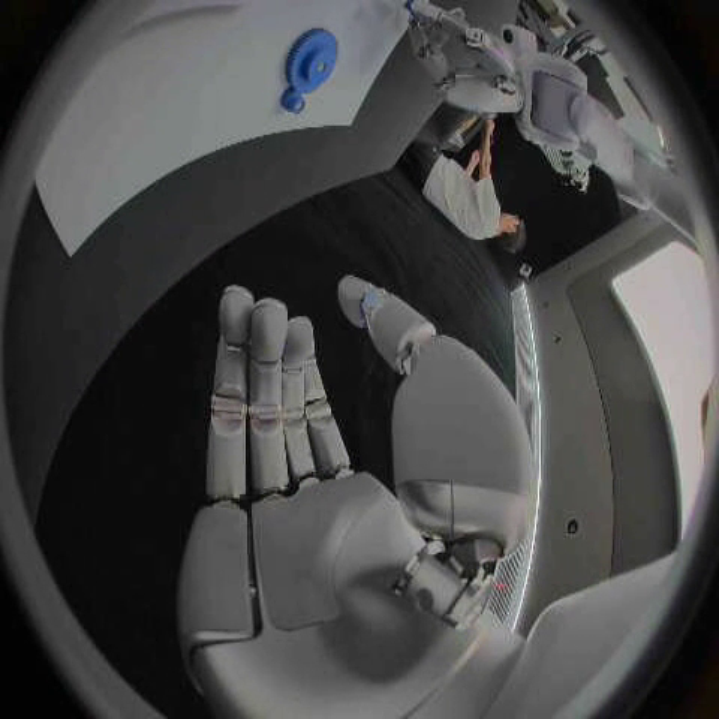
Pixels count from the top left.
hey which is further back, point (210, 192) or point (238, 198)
Point (238, 198)
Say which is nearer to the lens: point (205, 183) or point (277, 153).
Point (205, 183)
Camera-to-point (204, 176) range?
Approx. 14.7cm
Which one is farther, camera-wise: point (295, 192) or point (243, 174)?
Point (295, 192)
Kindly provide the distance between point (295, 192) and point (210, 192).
Approx. 20.2cm
